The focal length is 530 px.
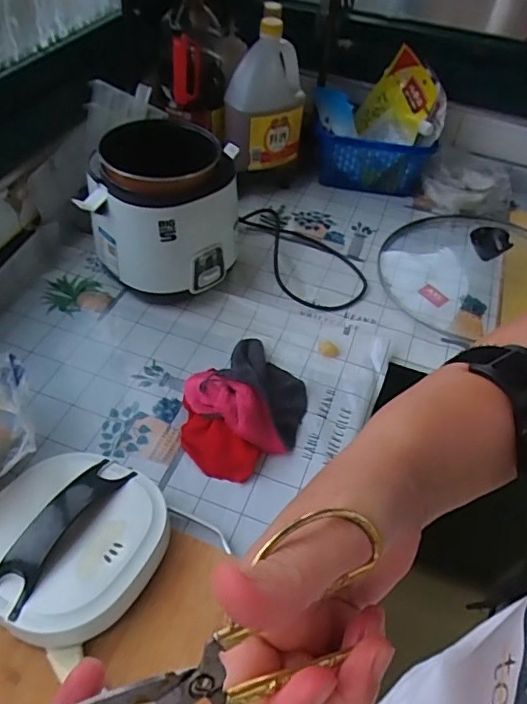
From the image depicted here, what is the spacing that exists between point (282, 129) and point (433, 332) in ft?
1.414

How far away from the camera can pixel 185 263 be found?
70.4 cm

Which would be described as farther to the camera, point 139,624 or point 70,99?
point 70,99

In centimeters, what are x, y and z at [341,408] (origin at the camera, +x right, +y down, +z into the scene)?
(9.9, 7.2, 67.2)

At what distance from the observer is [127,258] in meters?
0.703

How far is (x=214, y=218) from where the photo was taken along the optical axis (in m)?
0.711

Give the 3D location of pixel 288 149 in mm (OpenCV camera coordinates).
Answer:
(45, -358, 931)

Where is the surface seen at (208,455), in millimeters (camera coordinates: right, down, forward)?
(-61, 117, 591)

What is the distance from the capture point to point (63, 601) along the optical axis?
0.445m

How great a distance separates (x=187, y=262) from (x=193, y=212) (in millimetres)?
67

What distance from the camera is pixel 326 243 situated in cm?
88.7

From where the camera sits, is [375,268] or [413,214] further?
[413,214]

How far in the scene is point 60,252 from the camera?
80.6 cm

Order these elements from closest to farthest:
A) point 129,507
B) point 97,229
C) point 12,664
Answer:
point 12,664 → point 129,507 → point 97,229

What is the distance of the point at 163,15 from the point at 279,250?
39.7cm

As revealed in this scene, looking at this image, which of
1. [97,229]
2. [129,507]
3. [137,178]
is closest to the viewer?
[129,507]

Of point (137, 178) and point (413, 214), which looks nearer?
point (137, 178)

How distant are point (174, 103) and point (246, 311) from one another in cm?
38.1

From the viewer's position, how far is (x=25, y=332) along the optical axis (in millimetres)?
714

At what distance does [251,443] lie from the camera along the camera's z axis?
596 mm

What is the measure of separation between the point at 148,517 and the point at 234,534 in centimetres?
9.3

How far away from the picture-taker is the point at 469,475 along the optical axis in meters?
0.259

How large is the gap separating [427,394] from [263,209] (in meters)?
0.674
